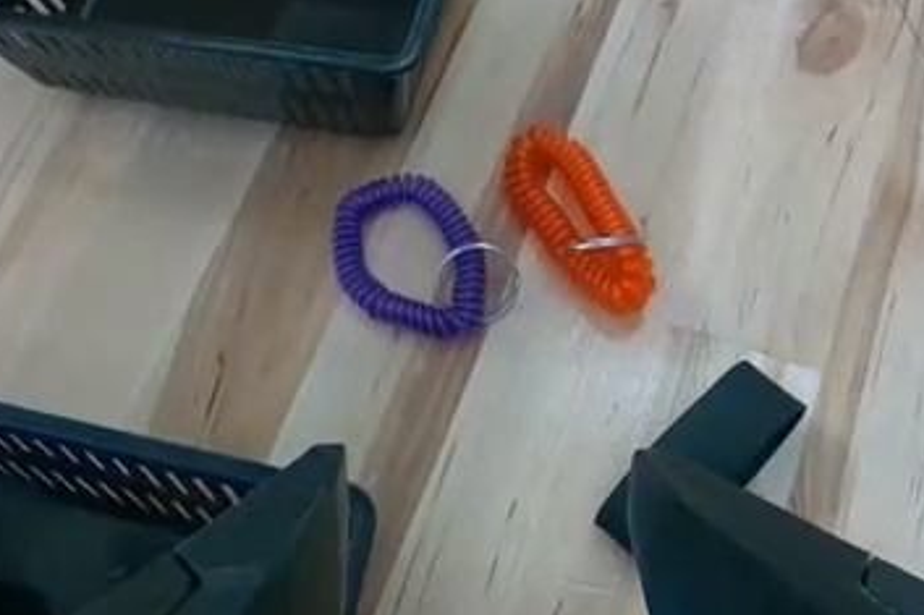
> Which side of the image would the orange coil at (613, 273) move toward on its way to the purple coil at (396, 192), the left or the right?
left
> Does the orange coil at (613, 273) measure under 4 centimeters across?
yes
